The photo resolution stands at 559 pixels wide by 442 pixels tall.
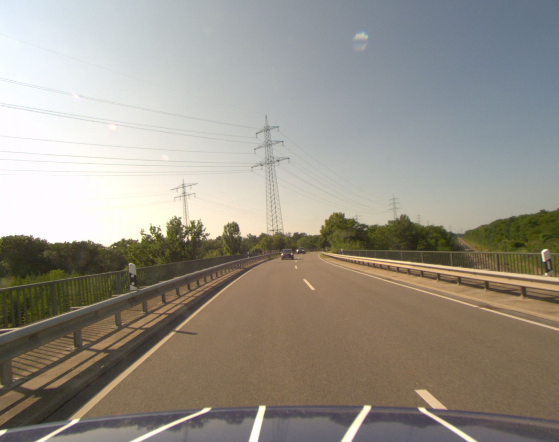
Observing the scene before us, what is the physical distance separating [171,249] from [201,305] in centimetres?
1575

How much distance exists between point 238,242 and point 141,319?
153 feet

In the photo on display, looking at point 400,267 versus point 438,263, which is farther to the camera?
point 400,267

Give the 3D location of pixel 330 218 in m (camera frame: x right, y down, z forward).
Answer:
(11.51, -0.45, 73.01)

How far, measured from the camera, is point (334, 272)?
23245mm

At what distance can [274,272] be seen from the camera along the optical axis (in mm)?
23755

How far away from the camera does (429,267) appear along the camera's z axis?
1448 cm

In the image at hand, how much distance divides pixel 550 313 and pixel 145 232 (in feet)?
85.8

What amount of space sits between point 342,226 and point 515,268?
51.5 meters

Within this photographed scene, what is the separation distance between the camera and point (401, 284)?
46.9 feet

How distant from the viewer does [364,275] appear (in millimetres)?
19327

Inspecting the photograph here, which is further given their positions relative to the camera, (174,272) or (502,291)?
(174,272)

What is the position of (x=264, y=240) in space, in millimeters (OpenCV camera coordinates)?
(-3599, 4353, 67169)

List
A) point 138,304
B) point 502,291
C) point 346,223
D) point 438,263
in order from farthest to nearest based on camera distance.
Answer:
point 346,223
point 438,263
point 502,291
point 138,304

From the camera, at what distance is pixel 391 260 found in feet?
63.1

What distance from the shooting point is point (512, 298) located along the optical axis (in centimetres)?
923

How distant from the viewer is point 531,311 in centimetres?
776

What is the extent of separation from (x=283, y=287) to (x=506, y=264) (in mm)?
8390

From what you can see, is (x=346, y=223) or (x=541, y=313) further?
(x=346, y=223)

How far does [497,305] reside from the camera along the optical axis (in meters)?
8.63

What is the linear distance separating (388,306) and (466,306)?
2024mm

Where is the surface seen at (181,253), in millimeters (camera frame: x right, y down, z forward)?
(-8538, 2818, 26168)

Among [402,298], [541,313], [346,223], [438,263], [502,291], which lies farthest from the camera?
[346,223]
